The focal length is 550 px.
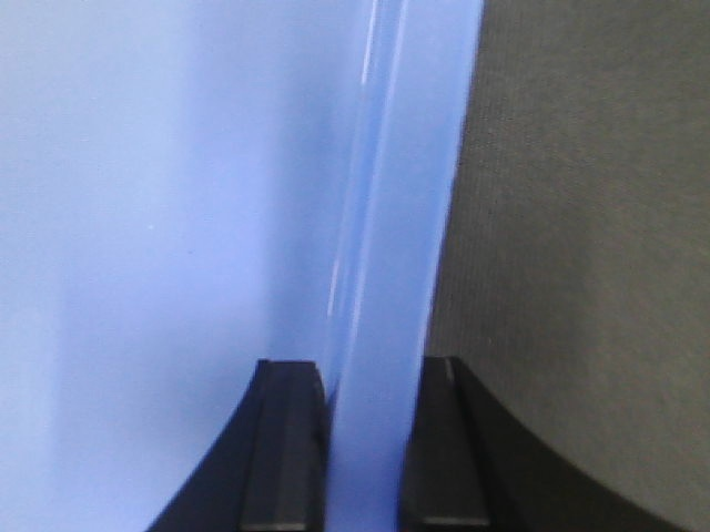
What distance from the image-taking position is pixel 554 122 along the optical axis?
249 mm

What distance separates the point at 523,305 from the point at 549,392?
0.125ft

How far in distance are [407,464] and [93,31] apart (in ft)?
0.449

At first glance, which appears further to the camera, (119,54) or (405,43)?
(119,54)

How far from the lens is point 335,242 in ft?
0.511

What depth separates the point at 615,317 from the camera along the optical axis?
23.5 cm

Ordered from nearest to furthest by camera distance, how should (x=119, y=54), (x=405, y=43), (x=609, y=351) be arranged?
(x=405, y=43) < (x=119, y=54) < (x=609, y=351)

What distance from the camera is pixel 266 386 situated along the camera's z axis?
0.099 metres

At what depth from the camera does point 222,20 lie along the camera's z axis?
0.502ft

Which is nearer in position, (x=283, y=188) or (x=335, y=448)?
(x=335, y=448)

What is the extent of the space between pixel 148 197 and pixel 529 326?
0.544 ft

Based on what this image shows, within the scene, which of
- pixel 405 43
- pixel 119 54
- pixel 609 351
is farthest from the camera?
pixel 609 351

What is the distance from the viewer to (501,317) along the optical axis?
0.791 feet

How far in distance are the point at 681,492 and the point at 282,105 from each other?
0.711 ft

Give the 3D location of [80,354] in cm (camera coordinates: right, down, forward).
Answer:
(-7.6, 3.0, 15.4)

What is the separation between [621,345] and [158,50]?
0.208m

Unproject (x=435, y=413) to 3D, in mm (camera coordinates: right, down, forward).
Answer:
(13, 27, 91)

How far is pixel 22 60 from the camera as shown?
0.147m

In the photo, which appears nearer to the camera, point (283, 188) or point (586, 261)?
point (283, 188)

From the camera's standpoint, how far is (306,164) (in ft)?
0.512

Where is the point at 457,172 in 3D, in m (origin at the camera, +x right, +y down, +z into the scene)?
(0.047, -0.035, 0.252)

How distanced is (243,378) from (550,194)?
0.160m

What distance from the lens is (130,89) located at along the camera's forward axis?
15.0 cm
